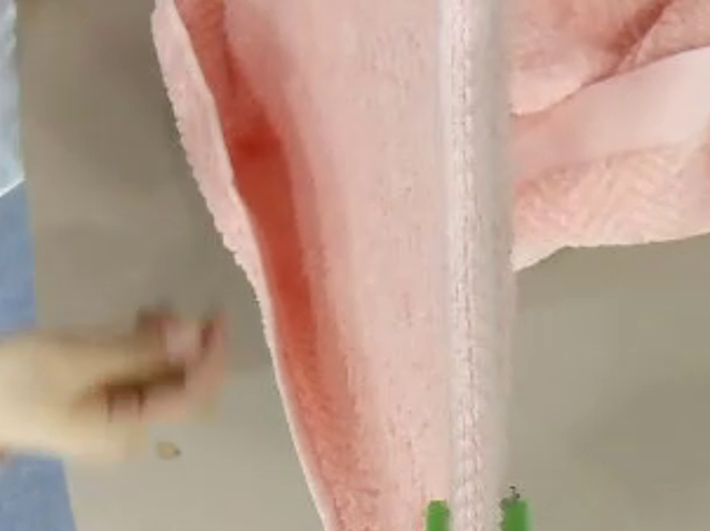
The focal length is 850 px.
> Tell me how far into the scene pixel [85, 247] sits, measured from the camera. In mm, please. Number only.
580
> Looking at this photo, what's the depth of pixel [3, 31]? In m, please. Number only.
0.554
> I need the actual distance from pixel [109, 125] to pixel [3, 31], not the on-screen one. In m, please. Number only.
0.112
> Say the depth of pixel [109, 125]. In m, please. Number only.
0.552
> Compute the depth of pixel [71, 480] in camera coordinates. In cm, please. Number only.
62.8
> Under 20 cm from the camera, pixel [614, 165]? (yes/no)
no
